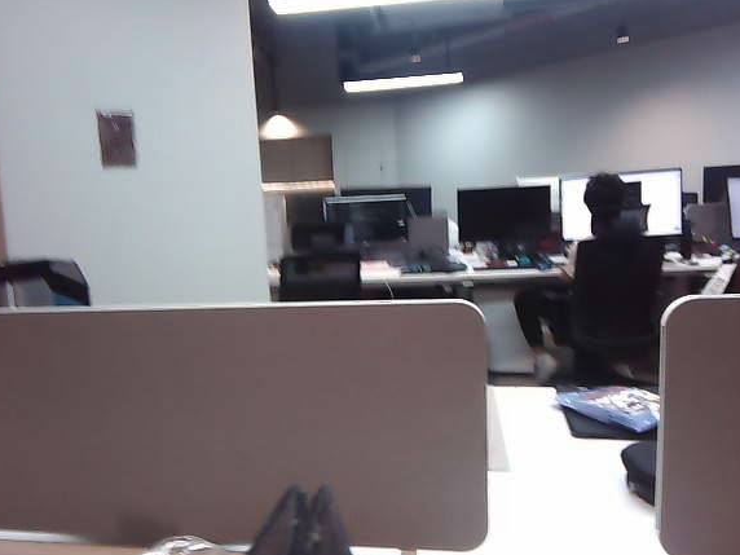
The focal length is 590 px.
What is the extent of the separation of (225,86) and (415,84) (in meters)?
4.144

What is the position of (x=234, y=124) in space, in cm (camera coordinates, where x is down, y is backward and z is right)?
(-62.8, -243.0, -55.7)

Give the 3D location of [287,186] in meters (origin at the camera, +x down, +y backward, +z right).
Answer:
(-0.935, -6.071, -0.848)

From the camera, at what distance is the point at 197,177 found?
2.358 m

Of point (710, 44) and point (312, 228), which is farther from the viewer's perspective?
point (710, 44)

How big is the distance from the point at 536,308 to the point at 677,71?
307.4 cm

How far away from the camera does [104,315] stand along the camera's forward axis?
2.463ft

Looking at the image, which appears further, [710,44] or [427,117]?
[427,117]

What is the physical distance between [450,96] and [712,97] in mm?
2368

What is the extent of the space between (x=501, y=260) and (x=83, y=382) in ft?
11.326

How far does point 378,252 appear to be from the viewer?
13.771 feet

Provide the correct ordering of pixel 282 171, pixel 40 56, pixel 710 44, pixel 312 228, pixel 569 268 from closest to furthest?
1. pixel 40 56
2. pixel 312 228
3. pixel 569 268
4. pixel 710 44
5. pixel 282 171

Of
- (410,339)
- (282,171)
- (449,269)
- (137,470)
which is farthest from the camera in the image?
(282,171)

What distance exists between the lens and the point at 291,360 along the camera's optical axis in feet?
2.369

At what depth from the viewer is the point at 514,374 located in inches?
151.74

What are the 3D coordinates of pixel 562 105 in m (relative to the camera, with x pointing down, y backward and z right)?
(-1.672, -5.764, 1.866)

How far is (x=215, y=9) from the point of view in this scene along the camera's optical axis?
236.2 centimetres

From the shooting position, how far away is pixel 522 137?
19.491 feet

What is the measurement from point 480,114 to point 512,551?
575.3cm

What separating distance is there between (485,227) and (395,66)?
10.039 ft

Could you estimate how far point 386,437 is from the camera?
0.723m

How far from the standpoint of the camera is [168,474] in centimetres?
78.0

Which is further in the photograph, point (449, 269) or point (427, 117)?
point (427, 117)
